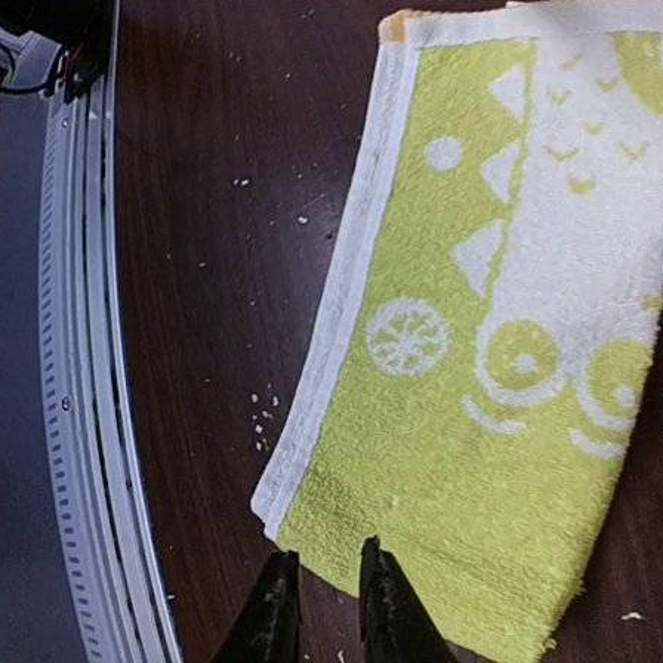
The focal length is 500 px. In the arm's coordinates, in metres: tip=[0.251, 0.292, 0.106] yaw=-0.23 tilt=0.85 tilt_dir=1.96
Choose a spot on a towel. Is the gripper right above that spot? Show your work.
Towel: at (458, 429)
Going straight down, the gripper lands at: (464, 508)
Offset right in the image ~ -0.002 m
Offset up in the image ~ 0.028 m
Image right, in the arm's axes = (cos(yaw), sin(yaw)) = (cos(-0.23), sin(-0.23)) = (0.974, -0.228)
Image up, in the arm's axes = (-sin(yaw), cos(yaw)) = (0.228, 0.974)
Move = offset right * image right + offset up * image up = -0.002 * (0.974, -0.228) + 0.028 * (0.228, 0.974) = (0.004, 0.028) m
Target = tip + move = (0.251, 0.292) + (0.004, 0.028) = (0.255, 0.320) m
Distance to move = sqrt(0.004**2 + 0.028**2) = 0.028 m
Lined up (within 0.02 m)? 0.028 >= 0.02, so no
